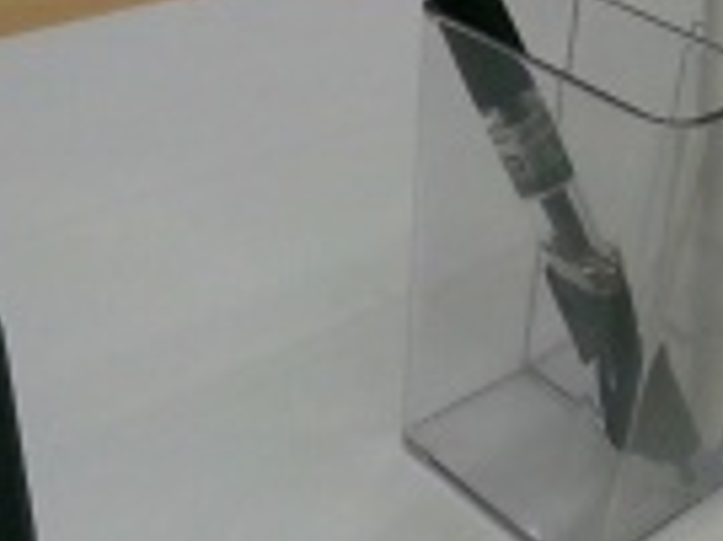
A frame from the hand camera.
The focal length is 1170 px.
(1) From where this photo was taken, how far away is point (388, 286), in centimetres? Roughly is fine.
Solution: 32 cm
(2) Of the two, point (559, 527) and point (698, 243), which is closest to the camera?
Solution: point (698, 243)
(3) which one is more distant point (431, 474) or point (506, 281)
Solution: point (431, 474)
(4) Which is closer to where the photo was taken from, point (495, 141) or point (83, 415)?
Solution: point (495, 141)
